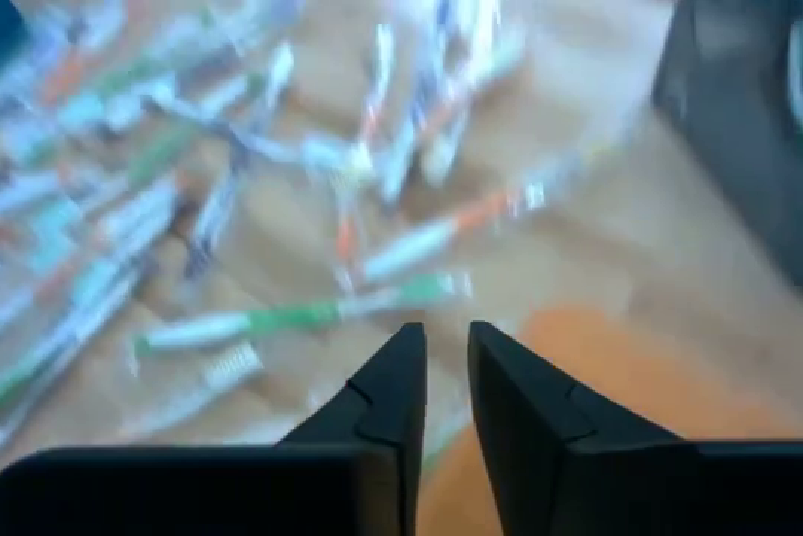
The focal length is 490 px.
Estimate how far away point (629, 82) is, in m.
0.321
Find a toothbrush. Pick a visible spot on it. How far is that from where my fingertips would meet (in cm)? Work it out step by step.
Where the fingertips would meet: pixel (457, 347), depth ≈ 10.9 cm
Toothbrush: pixel (202, 332), depth ≈ 27.6 cm
Ahead = object depth - fingertip depth = 27.6 - 10.9 = 16.7 cm
Right of the fingertips ≈ -12.9 cm
Down from the fingertips ≈ 2.1 cm
Straight-line distance = √(ahead² + right² + down²) = √(16.7² + (-12.9)² + 2.1²) = 21.2 cm
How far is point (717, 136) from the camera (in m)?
0.266
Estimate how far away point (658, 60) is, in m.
0.327
